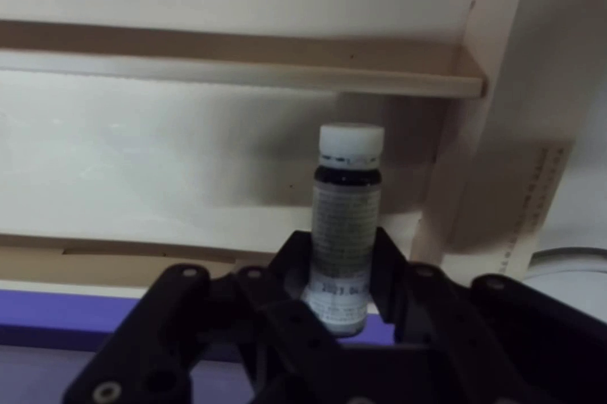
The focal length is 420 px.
Could a parallel gripper set to 12 mm close around the small white-labelled bottle?
A) Yes B) No
B
